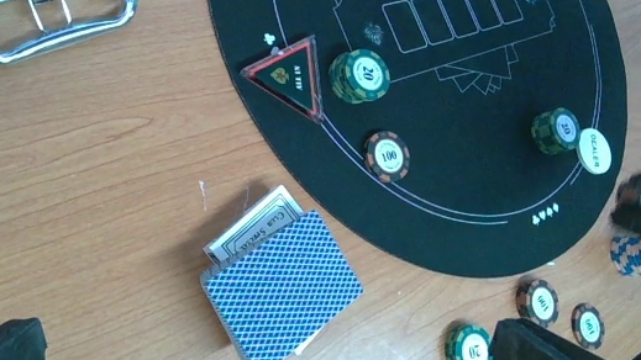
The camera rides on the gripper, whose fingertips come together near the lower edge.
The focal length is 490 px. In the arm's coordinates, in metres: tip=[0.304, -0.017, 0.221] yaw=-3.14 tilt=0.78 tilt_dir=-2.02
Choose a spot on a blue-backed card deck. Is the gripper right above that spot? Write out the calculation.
Blue-backed card deck: pixel (273, 294)
Spot straight below the gripper: (126, 315)
Error right in the image ≈ 0.078 m
Error up in the image ≈ 0.013 m
Image right, in the arm's axes = (cos(yaw), sin(yaw)) = (cos(-3.14), sin(-3.14)) = (-1.000, -0.002)
Image up, in the arm's axes = (-sin(yaw), cos(yaw)) = (0.002, -1.000)
Move = error right × image right + error up × image up = 0.078 × (-1.000, -0.002) + 0.013 × (0.002, -1.000) = (-0.078, -0.013) m
New position = tip + move = (0.304, -0.017) + (-0.078, -0.013) = (0.226, -0.030) m
Length of the move = √((-0.078)² + (-0.013)²) = 0.079 m
Lined up (within 0.02 m)? 0.079 ≥ 0.02, so no
